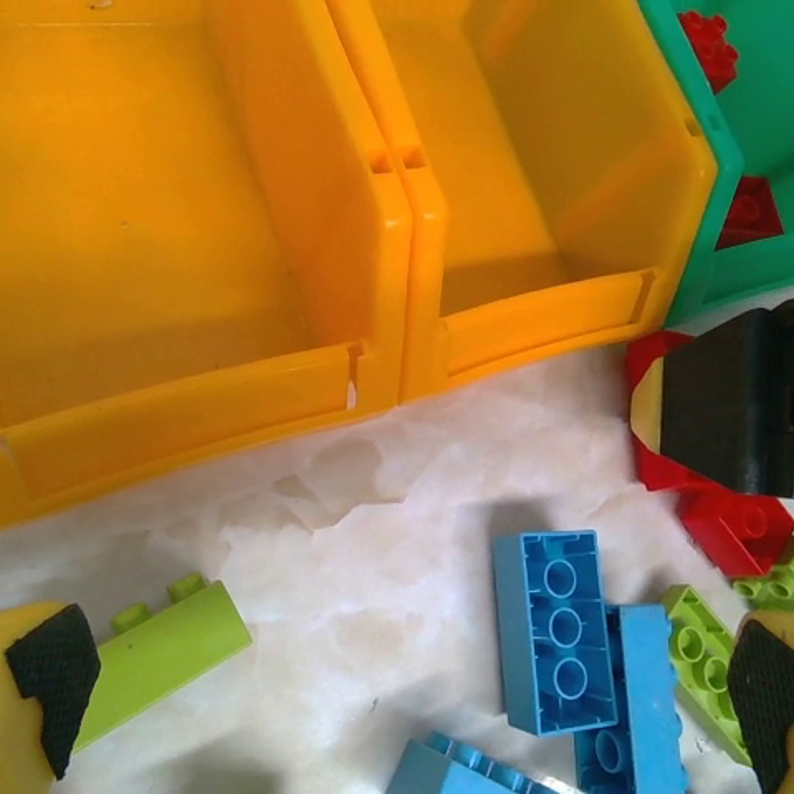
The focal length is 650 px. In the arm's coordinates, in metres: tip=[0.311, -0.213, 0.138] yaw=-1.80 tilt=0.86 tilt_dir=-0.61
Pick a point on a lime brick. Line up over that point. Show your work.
Lime brick: at (169, 650)
Where the gripper would land: (249, 627)
Offset right in the picture ≈ -0.025 m
Offset up in the picture ≈ -0.006 m
Picture right, in the arm's axes = (cos(yaw), sin(yaw)) = (cos(-1.80), sin(-1.80)) = (-0.227, -0.974)
Picture up, in the arm's axes = (-sin(yaw), cos(yaw)) = (0.974, -0.227)
Move = offset right × picture right + offset up × picture up = -0.025 × (-0.227, -0.974) + (-0.006) × (0.974, -0.227) = (0.000, 0.026) m
Target = tip + move = (0.311, -0.213) + (0.000, 0.026) = (0.311, -0.187) m
Distance to move = √(0.000² + 0.026²) = 0.026 m
Lined up already (within 0.02 m)? 0.026 ≥ 0.02, so no
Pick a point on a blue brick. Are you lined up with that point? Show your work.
Blue brick: at (556, 629)
Where the gripper would land: (249, 627)
Offset right in the picture ≈ 0.103 m
Offset up in the picture ≈ -0.001 m
Picture right, in the arm's axes = (cos(yaw), sin(yaw)) = (cos(-1.80), sin(-1.80)) = (-0.227, -0.974)
Picture up, in the arm's axes = (-sin(yaw), cos(yaw)) = (0.974, -0.227)
Move = offset right × picture right + offset up × picture up = 0.103 × (-0.227, -0.974) + (-0.001) × (0.974, -0.227) = (-0.024, -0.100) m
Target = tip + move = (0.311, -0.213) + (-0.024, -0.100) = (0.287, -0.313) m
Distance to move = √((-0.024)² + (-0.100)²) = 0.103 m
Lined up (within 0.02 m)? 0.103 ≥ 0.02, so no
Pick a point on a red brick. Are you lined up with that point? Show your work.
Red brick: at (733, 526)
Where the gripper would land: (249, 627)
Offset right in the picture ≈ 0.185 m
Offset up in the picture ≈ 0.039 m
Picture right, in the arm's axes = (cos(yaw), sin(yaw)) = (cos(-1.80), sin(-1.80)) = (-0.227, -0.974)
Picture up, in the arm's axes = (-sin(yaw), cos(yaw)) = (0.974, -0.227)
Move = offset right × picture right + offset up × picture up = 0.185 × (-0.227, -0.974) + 0.039 × (0.974, -0.227) = (-0.004, -0.189) m
Target = tip + move = (0.311, -0.213) + (-0.004, -0.189) = (0.307, -0.402) m
Distance to move = √((-0.004)² + (-0.189)²) = 0.189 m
Lined up (within 0.02 m)? 0.189 ≥ 0.02, so no
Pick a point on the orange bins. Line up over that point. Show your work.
Orange bins: at (136, 248)
Where the gripper would land: (249, 627)
Offset right in the picture ≈ -0.049 m
Offset up in the picture ≈ 0.120 m
Picture right, in the arm's axes = (cos(yaw), sin(yaw)) = (cos(-1.80), sin(-1.80)) = (-0.227, -0.974)
Picture up, in the arm's axes = (-sin(yaw), cos(yaw)) = (0.974, -0.227)
Move = offset right × picture right + offset up × picture up = -0.049 × (-0.227, -0.974) + 0.120 × (0.974, -0.227) = (0.128, 0.020) m
Target = tip + move = (0.311, -0.213) + (0.128, 0.020) = (0.439, -0.193) m
Distance to move = √(0.128² + 0.020²) = 0.130 m
Lined up already (within 0.02 m)? 0.130 ≥ 0.02, so no
